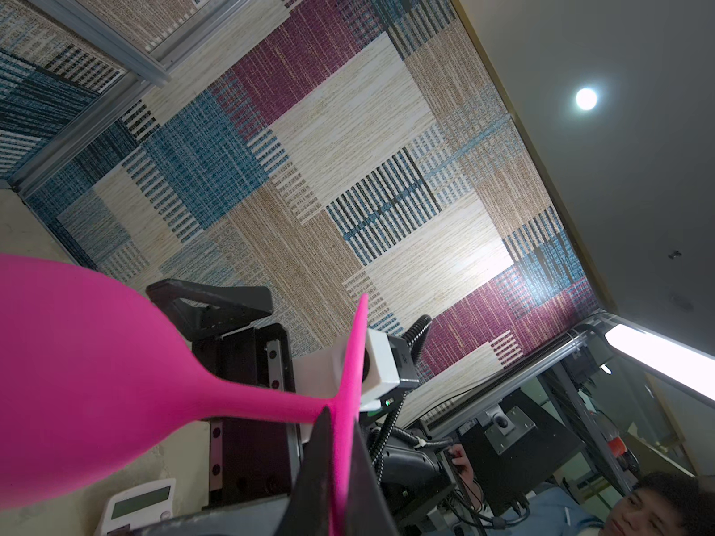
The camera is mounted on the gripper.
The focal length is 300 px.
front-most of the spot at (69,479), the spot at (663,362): the spot at (69,479)
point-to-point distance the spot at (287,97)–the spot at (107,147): 16.0 inches
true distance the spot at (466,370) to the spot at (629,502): 26.9 inches
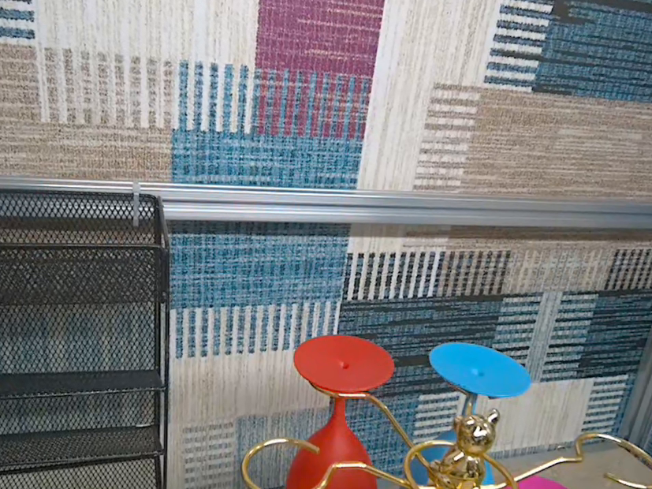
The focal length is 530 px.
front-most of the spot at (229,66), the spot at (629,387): the spot at (229,66)
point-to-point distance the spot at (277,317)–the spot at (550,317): 17.0 inches
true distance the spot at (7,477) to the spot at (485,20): 28.0 inches
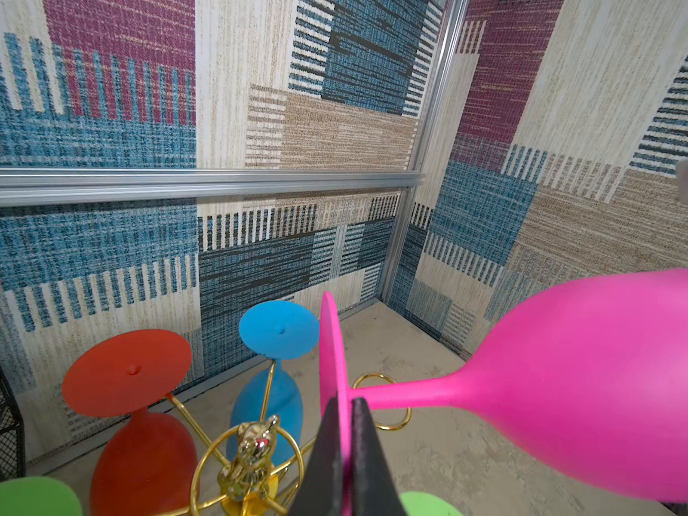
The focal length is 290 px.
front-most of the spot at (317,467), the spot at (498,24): the spot at (317,467)
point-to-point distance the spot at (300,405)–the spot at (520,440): 10.4 inches
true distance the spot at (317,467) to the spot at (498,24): 31.9 inches
